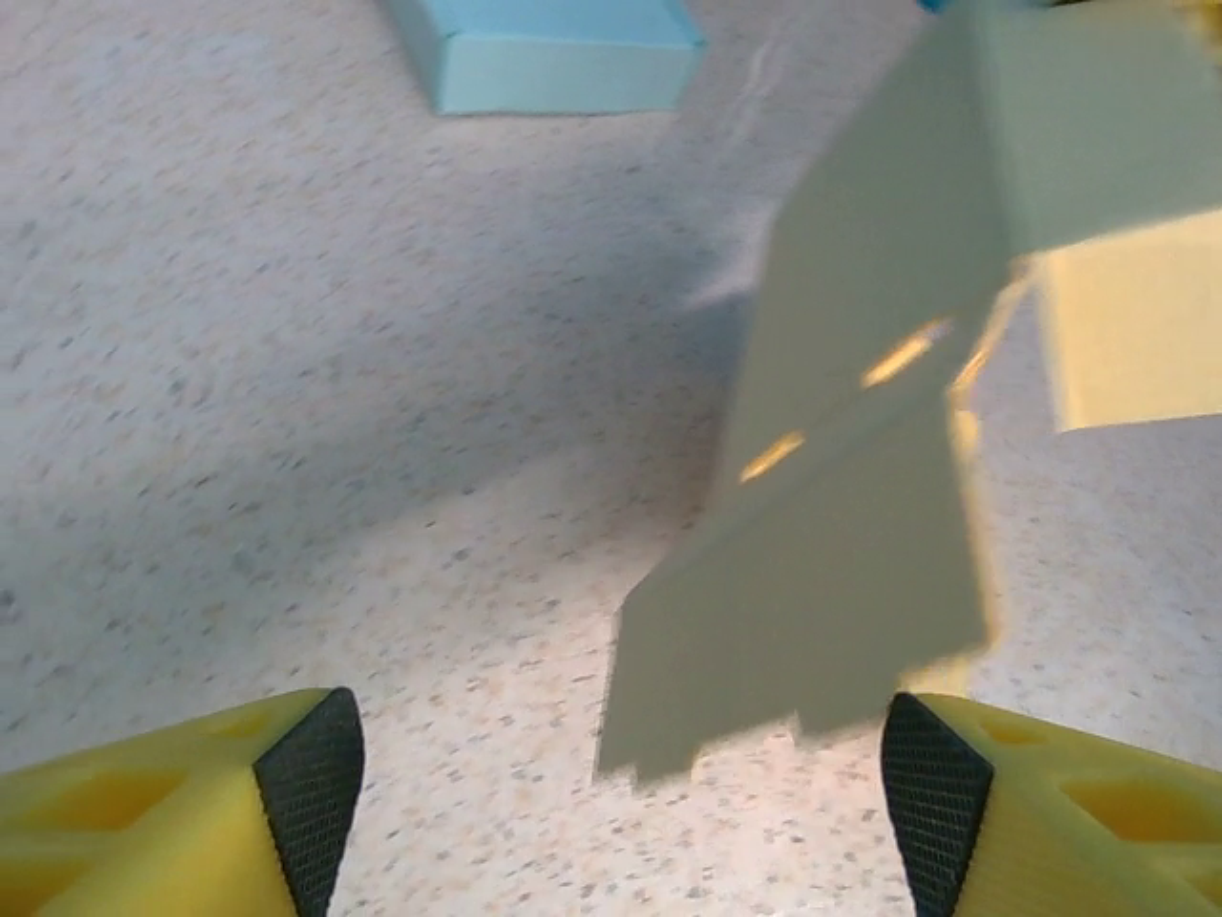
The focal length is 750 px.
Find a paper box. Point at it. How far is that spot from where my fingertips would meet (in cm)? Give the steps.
Where the fingertips would meet: at (621, 730), depth ≈ 9.3 cm
Paper box: at (485, 56), depth ≈ 35.3 cm
Ahead = object depth - fingertip depth = 35.3 - 9.3 = 26.0 cm
Right of the fingertips ≈ -6.1 cm
Down from the fingertips ≈ -22.6 cm
Total distance = sqrt(ahead^2 + right^2 + down^2) = sqrt(26.0^2 + (-6.1)^2 + (-22.6)^2) = 35.0 cm
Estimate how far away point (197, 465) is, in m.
0.256
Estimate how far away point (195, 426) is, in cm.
26.2
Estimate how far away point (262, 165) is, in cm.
32.2
